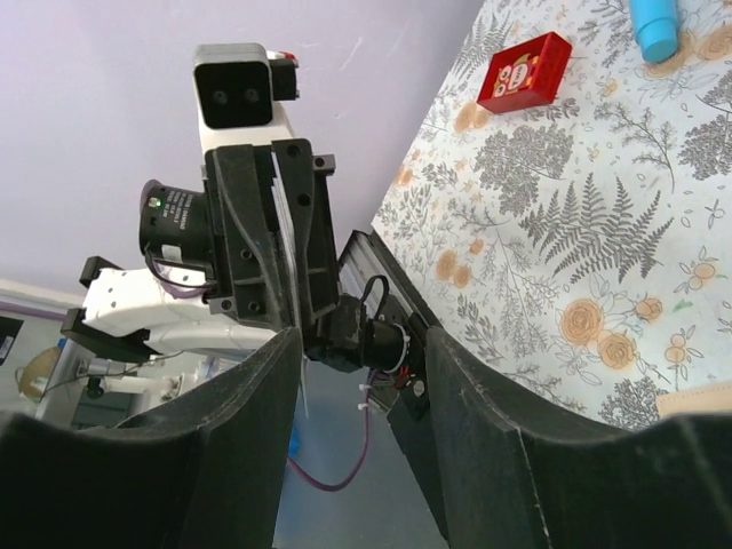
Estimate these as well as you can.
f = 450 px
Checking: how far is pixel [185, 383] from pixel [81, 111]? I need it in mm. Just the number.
922
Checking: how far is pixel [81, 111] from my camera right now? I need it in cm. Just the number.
62
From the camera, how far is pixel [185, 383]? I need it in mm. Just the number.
1347
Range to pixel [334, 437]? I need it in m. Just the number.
0.71
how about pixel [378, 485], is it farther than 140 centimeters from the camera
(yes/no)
No
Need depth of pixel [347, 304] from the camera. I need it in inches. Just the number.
21
